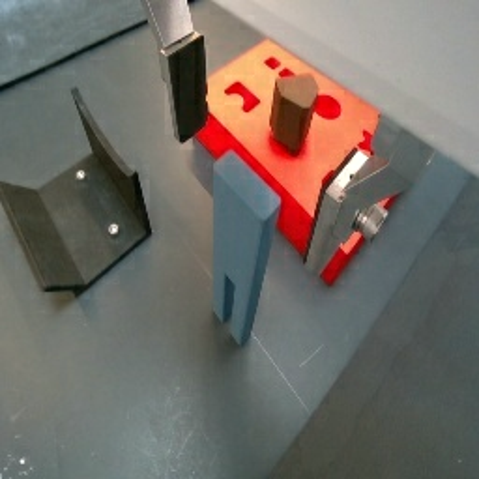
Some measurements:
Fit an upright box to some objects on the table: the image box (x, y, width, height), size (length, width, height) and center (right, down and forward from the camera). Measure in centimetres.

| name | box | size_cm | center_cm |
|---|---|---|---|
| blue plastic block | [213, 152, 68, 192] | [4.0, 1.9, 15.1] | [-0.2, 2.1, 22.0] |

